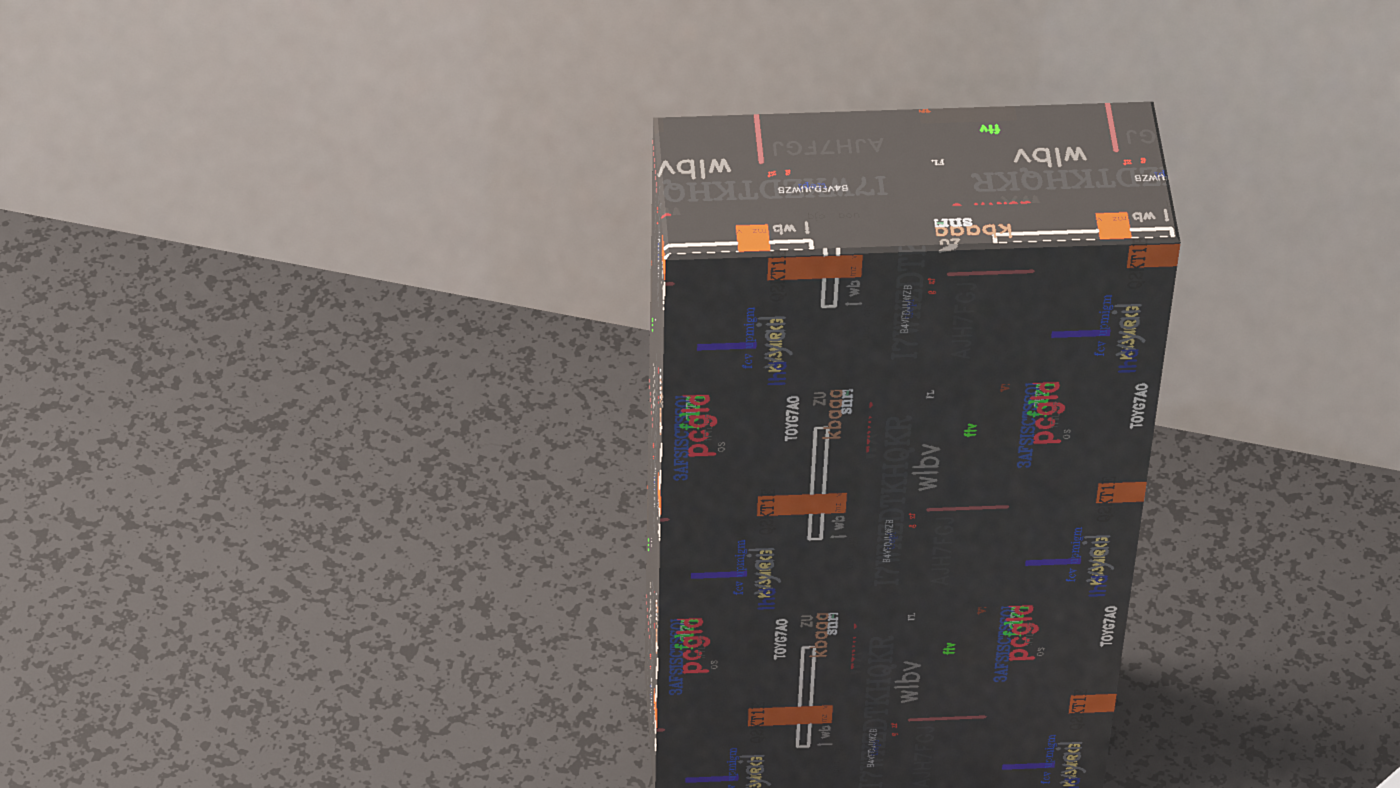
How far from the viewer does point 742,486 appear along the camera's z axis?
2.773ft

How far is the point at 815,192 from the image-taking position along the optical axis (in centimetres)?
80.9

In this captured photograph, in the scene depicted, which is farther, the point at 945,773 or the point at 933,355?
the point at 945,773

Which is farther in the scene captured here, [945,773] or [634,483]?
[634,483]

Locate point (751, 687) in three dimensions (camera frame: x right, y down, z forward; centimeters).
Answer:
(1.0, 5.9, 89.1)

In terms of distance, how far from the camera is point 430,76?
96.9 centimetres

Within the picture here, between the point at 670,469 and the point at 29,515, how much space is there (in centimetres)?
19.3

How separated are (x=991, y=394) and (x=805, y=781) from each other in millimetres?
122

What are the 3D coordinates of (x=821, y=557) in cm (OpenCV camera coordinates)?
(2.4, 3.2, 86.2)

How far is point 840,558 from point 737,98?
132mm

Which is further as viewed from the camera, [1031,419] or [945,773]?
[945,773]

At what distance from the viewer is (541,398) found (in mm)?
998

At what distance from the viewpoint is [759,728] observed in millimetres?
901

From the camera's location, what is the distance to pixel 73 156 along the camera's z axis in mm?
1015

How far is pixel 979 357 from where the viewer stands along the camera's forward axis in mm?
822

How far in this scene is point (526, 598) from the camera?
0.958 m

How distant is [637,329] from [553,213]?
38 millimetres

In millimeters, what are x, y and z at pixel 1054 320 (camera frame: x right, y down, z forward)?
(65, -14, 816)

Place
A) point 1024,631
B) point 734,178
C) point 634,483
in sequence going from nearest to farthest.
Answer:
point 734,178 → point 1024,631 → point 634,483

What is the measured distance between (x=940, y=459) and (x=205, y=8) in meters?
0.222

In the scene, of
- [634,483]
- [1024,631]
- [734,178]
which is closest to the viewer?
[734,178]

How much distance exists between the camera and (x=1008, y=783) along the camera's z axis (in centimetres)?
92.1

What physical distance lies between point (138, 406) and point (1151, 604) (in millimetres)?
231
